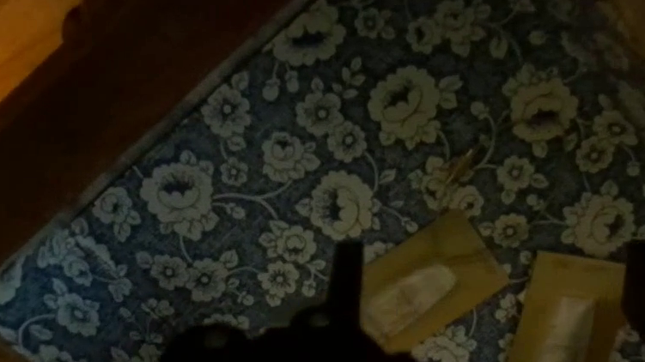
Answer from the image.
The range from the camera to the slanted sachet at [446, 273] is 19.7 centimeters.
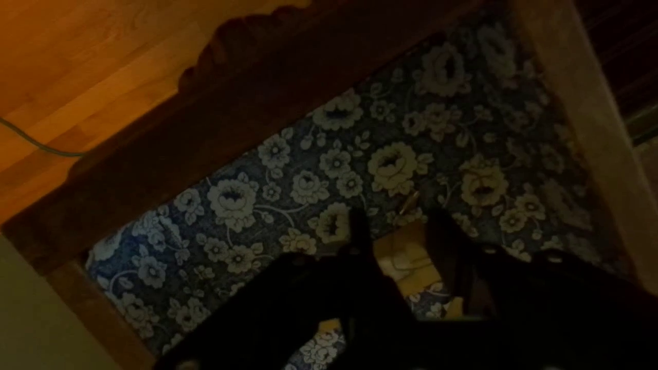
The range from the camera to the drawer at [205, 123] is 10.8 centimeters.
